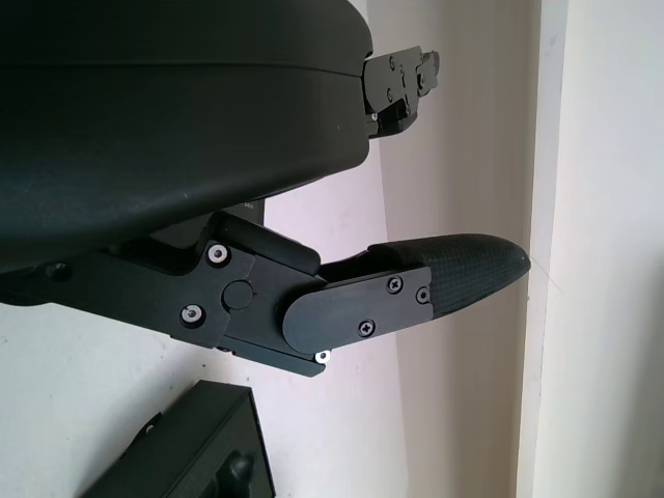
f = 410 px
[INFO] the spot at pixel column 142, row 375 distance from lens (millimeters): 181
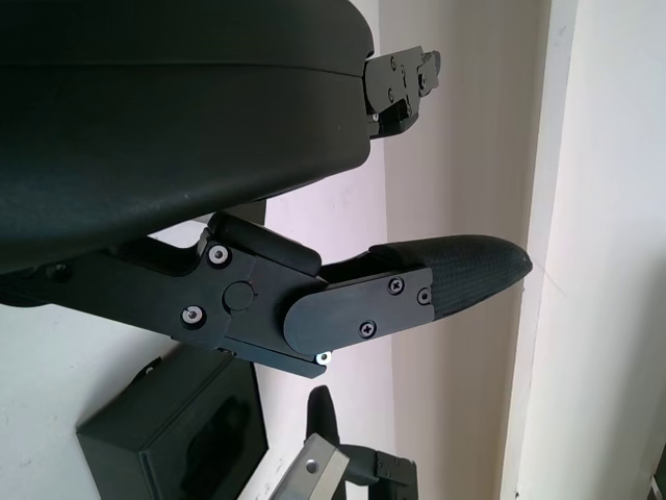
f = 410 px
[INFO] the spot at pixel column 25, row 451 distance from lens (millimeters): 144
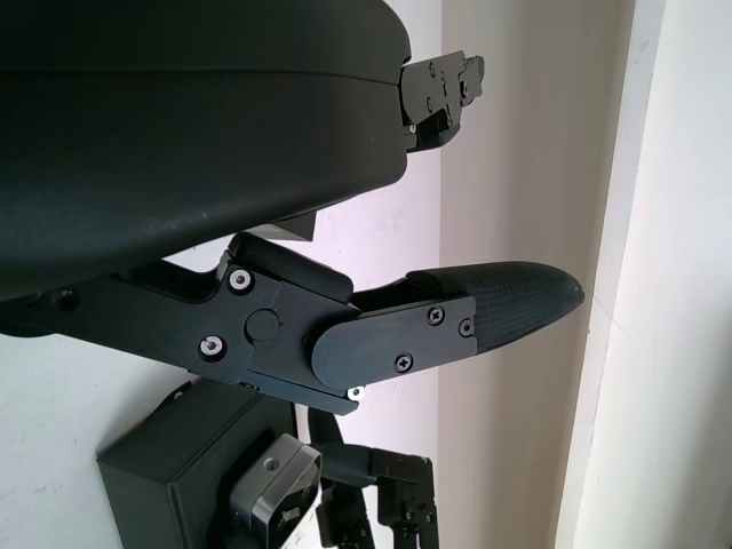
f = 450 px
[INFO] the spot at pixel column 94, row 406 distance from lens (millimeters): 153
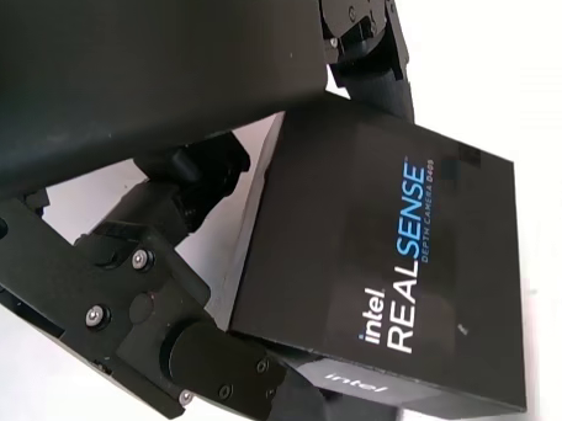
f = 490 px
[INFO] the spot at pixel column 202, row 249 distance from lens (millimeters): 223
